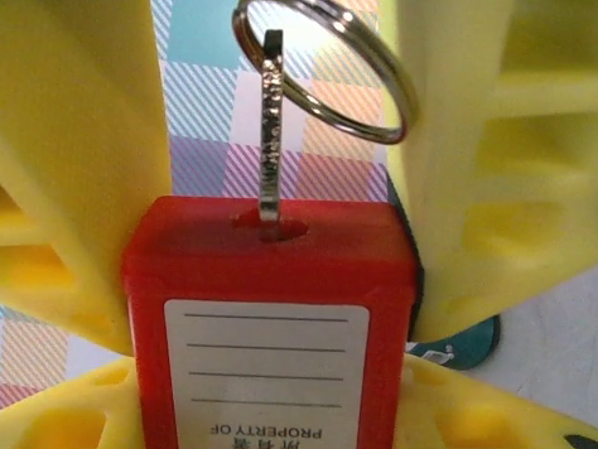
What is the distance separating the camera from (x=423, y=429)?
0.068 metres

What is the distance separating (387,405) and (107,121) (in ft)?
0.182

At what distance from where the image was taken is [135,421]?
0.068 m

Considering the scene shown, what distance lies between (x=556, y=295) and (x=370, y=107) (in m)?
0.329

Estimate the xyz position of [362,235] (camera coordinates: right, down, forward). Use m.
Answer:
(0.009, 0.001, 0.070)

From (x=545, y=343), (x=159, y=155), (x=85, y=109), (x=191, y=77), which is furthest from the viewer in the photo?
(x=191, y=77)

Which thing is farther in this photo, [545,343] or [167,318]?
[545,343]

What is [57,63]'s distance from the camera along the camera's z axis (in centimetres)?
5.3

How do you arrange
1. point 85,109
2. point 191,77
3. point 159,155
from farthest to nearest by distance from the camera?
point 191,77 → point 159,155 → point 85,109

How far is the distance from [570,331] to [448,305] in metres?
0.298

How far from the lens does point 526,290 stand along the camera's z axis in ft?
0.212

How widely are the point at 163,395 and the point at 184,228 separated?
0.025m

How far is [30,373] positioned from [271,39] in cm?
70.1

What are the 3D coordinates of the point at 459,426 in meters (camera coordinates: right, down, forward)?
(0.023, 0.029, 0.075)

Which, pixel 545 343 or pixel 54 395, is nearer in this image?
pixel 54 395

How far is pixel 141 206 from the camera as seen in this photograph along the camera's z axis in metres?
0.075

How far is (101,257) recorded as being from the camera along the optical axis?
0.199ft

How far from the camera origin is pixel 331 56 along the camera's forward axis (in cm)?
58.6

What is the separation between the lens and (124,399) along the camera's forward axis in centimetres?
7.3

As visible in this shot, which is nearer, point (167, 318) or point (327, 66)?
point (167, 318)

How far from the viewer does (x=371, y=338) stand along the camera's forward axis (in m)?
0.067

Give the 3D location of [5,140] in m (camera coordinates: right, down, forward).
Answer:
(-0.027, -0.008, 0.044)

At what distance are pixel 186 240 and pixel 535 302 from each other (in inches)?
13.88
